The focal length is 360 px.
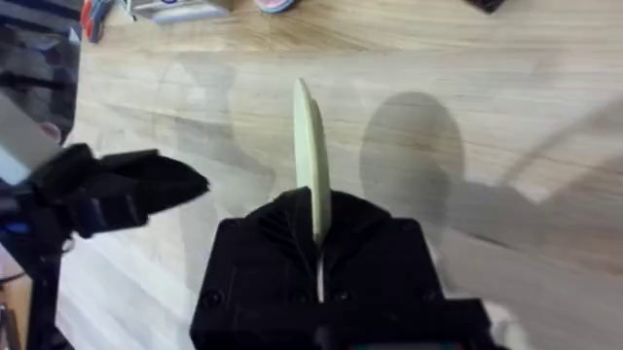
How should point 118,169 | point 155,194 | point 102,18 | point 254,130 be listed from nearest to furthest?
point 155,194 → point 118,169 → point 254,130 → point 102,18

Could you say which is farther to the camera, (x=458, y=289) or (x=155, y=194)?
(x=155, y=194)

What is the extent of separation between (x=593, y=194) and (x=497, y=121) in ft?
0.24

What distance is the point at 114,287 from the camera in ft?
2.02

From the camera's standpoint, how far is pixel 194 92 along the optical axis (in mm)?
481

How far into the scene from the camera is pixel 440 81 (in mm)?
280

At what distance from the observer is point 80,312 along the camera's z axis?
2.305ft

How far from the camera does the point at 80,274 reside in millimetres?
707

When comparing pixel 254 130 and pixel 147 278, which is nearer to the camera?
pixel 254 130

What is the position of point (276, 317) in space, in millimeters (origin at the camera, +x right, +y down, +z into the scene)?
(-11, 43, 102)

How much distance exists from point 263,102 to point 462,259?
25.9cm

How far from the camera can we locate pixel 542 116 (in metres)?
0.24

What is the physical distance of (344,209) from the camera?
0.524 feet

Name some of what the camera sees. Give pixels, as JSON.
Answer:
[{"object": "plate", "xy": [311, 155]}]

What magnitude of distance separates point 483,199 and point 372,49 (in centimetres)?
15.8

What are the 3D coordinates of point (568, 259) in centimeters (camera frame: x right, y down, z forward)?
(16.4, 5.8, 23.1)

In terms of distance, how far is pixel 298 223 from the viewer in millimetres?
149

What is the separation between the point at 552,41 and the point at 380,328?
0.23 metres
